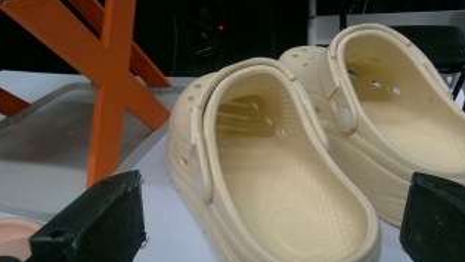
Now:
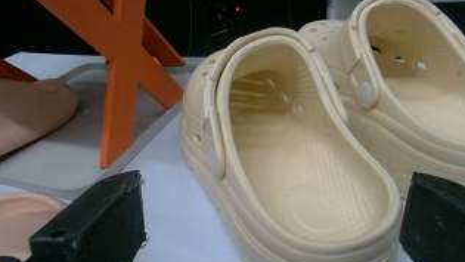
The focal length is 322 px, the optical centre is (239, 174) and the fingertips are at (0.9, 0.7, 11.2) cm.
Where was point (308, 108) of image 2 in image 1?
[290, 133]
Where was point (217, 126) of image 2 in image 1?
[204, 153]
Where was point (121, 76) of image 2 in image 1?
[108, 99]
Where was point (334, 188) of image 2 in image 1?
[316, 212]
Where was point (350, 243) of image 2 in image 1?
out of view
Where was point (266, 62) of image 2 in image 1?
[250, 89]
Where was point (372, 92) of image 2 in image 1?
[351, 118]
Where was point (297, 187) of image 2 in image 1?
[282, 210]
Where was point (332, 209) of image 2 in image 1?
[315, 232]
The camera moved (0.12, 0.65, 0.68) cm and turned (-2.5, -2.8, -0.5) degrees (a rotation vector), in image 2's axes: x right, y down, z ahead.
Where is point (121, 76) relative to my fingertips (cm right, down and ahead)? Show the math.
Same point in image 1: (108, 99)
Lens distortion: small
Corrected for the turn = (108, 99) rotated by (2.5, 2.8, 0.5) degrees = (125, 84)
Shift in y = 84 - 76 = 8 px, too small to triangulate
Depth: about 27.4 cm
Right of the camera = (x - centre x) * depth / focal length = (121 - 239) * 27.4 / 322 = -10.0 cm
Down from the camera = (y - centre y) * depth / focal length = (76 - 174) * 27.4 / 322 = -8.3 cm
Offset = (right, down, depth) - fingertips = (-10.0, -8.3, 27.4) - (0.9, 0.7, 11.2) = (-10.9, -9.0, 16.2) cm
Between the fingers? no
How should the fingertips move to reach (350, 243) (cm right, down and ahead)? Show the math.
Same point in image 1: out of view, so can't triangulate
Depth: about 14.0 cm
Right of the camera = (x - centre x) * depth / focal length = (350 - 239) * 14.0 / 322 = 4.8 cm
Down from the camera = (y - centre y) * depth / focal length = (243 - 174) * 14.0 / 322 = 3.0 cm
Offset = (right, down, depth) - fingertips = (4.8, 3.0, 14.0) - (0.9, 0.7, 11.2) = (3.9, 2.3, 2.8) cm
Between the fingers? no
